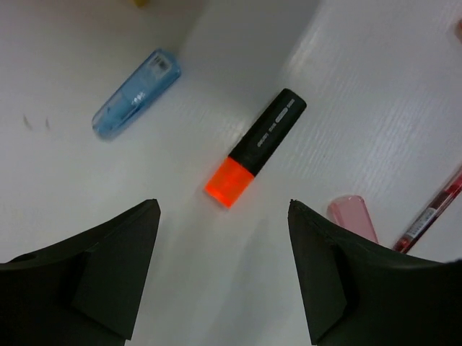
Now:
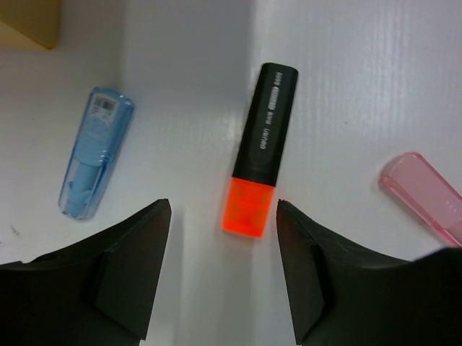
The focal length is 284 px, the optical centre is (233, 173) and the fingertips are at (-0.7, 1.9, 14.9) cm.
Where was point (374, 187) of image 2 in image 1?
[324, 209]
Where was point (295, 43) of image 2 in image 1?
[314, 85]
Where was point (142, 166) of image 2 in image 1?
[165, 120]
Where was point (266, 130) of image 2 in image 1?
[266, 134]
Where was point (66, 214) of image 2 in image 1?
[95, 128]
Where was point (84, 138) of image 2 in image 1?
[135, 80]
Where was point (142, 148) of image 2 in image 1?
[171, 107]
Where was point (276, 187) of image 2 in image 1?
[255, 178]
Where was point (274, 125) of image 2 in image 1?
[273, 133]
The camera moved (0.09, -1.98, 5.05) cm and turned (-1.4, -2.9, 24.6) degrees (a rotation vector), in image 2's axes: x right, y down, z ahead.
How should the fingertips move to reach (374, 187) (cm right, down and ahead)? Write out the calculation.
Same point in image 1: (324, 209)
Lens distortion: small
Without the rotation = (324, 209) rotated by (1.4, 2.9, -24.6) degrees = (345, 158)
Disparity in x = 345 − 374 = -29 px
Pixels from centre = 345 − 233 = 112 px
Depth = (focal length × move right − pixels from centre × move ahead) ÷ disparity = (284 × 0.09 − 112 × 5.05) ÷ (-29) = (25.56 − 565.6) ÷ (-29) = -540.04 ÷ (-29) = 18.6 cm
Right of the camera = (x − centre x) × depth ÷ focal length = (374 − 233) × 18.6 ÷ 284 = 9.2 cm
Down from the camera = (y − centre y) × depth ÷ focal length = (187 − 173) × 18.6 ÷ 284 = 0.9 cm
Offset = (right, down, depth) − fingertips = (9.2, 0.9, 18.6) − (-0.7, 1.9, 14.9) = (9.9, -1.0, 3.7) cm
Would closing now pinch that exact spot? no
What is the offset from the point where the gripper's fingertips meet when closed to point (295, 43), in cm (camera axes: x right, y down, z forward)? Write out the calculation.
Same point in image 1: (314, 85)
Lens distortion: small
Without the rotation = (314, 85) rotated by (1.4, 2.9, -24.6) degrees = (283, 47)
Disparity in x = 283 − 295 = -12 px
Pixels from centre = 283 − 233 = 50 px
Depth = (focal length × move right − pixels from centre × move ahead) ÷ disparity = (284 × 0.09 − 50 × 5.05) ÷ (-12) = (25.56 − 252.5) ÷ (-12) = -226.94 ÷ (-12) = 18.9 cm
Right of the camera = (x − centre x) × depth ÷ focal length = (295 − 233) × 18.9 ÷ 284 = 4.1 cm
Down from the camera = (y − centre y) × depth ÷ focal length = (43 − 173) × 18.9 ÷ 284 = -8.7 cm
Offset = (right, down, depth) − fingertips = (4.1, -8.7, 18.9) − (-0.7, 1.9, 14.9) = (4.8, -10.6, 4.0) cm
Would closing now pinch that exact spot? no
